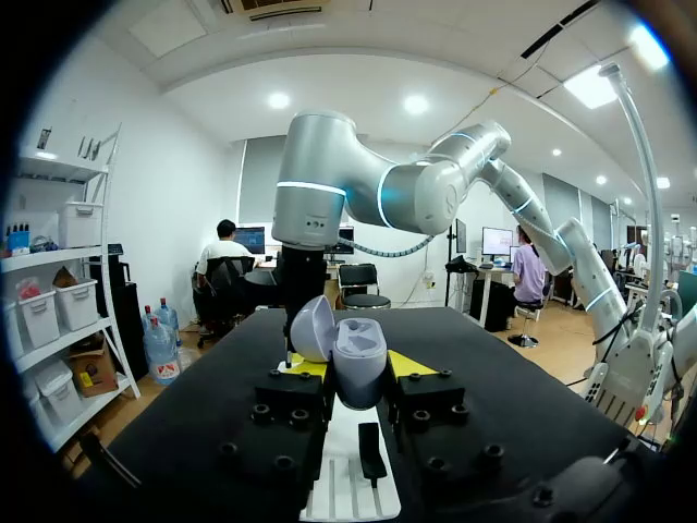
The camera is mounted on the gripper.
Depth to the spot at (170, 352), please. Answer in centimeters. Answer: 110 centimeters.
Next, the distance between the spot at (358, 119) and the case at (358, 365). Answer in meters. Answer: 2.95 meters.
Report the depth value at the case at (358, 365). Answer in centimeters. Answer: 10 centimeters.
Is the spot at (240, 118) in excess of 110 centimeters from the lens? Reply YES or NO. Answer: YES.
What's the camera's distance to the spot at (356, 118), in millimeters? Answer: 2373 millimeters.
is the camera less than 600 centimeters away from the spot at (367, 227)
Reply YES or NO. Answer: YES.
